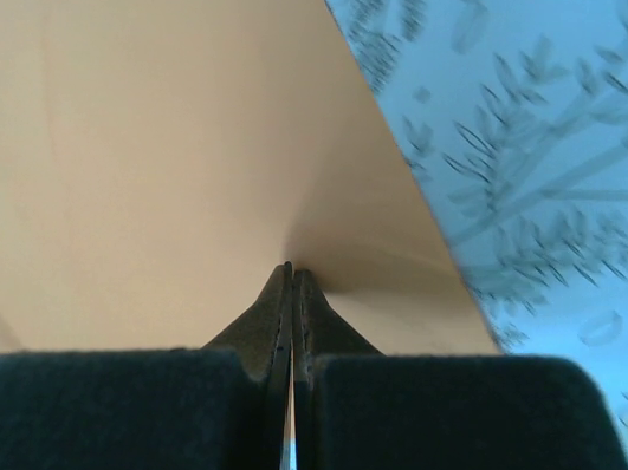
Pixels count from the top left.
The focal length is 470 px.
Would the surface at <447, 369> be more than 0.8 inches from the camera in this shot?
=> Yes.
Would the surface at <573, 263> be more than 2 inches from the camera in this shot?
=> Yes.
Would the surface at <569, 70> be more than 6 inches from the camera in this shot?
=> No.
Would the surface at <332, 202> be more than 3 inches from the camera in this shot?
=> Yes.
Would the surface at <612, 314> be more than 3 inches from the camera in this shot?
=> Yes.
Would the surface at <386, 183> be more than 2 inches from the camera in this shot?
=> Yes.
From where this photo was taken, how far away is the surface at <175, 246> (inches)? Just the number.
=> 7
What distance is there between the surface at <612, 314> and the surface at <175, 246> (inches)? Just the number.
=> 5
